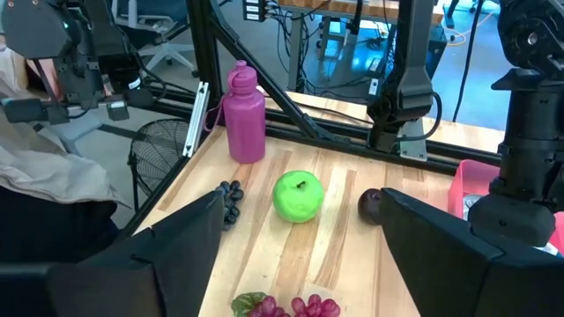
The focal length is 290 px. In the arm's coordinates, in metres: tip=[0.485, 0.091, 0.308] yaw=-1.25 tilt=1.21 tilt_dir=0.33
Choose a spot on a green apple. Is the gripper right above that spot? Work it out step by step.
Green apple: at (298, 194)
Spot straight below the gripper: below the picture
Offset right in the picture: about 0.011 m
Offset up in the picture: about 0.214 m
Picture right, in the arm's axes = (cos(yaw), sin(yaw)) = (cos(-1.25), sin(-1.25)) = (0.315, -0.949)
Picture up, in the arm's axes = (-sin(yaw), cos(yaw)) = (0.949, 0.315)
Move = offset right * picture right + offset up * picture up = 0.011 * (0.315, -0.949) + 0.214 * (0.949, 0.315) = (0.207, 0.057) m
Target = tip + move = (0.485, 0.091) + (0.207, 0.057) = (0.692, 0.148) m
Length of the move = sqrt(0.207^2 + 0.057^2) = 0.215 m
Lined up (within 0.02 m)? 0.215 >= 0.02, so no
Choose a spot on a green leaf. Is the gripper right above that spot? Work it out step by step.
Green leaf: at (243, 303)
Spot straight below the gripper: below the picture
Offset right in the picture: about -0.060 m
Offset up in the picture: about 0.070 m
Picture right, in the arm's axes = (cos(yaw), sin(yaw)) = (cos(-1.25), sin(-1.25)) = (0.315, -0.949)
Picture up, in the arm's axes = (-sin(yaw), cos(yaw)) = (0.949, 0.315)
Move = offset right * picture right + offset up * picture up = -0.060 * (0.315, -0.949) + 0.070 * (0.949, 0.315) = (0.048, 0.079) m
Target = tip + move = (0.485, 0.091) + (0.048, 0.079) = (0.533, 0.170) m
Length of the move = sqrt(0.048^2 + 0.079^2) = 0.092 m
Lined up (within 0.02 m)? 0.092 >= 0.02, so no
